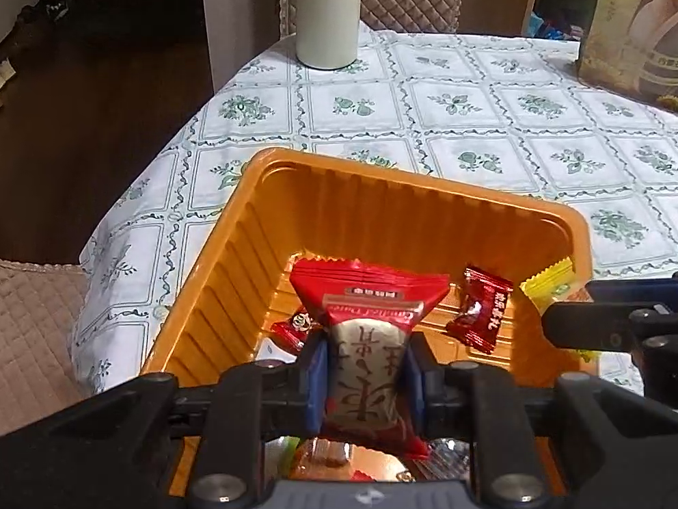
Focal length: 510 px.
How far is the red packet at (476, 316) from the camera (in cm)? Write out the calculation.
Actual size ≈ 4.8 cm
Edges: (467, 345), (490, 274)
Size in pixels = sqrt((490 - 467)^2 + (345 - 274)^2) = 75 px
Depth = focal length * actual size / size in pixels = 510 * 4.8 / 75 = 32.6 cm
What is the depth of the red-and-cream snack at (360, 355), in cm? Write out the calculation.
Actual size ≈ 5.5 cm
Edges: (349, 440), (372, 265)
Size in pixels = sqrt((372 - 349)^2 + (440 - 265)^2) = 177 px
Depth = focal length * actual size / size in pixels = 510 * 5.5 / 177 = 15.8 cm
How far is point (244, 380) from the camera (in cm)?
9.3
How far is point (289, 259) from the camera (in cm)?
34.0
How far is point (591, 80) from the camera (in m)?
0.554
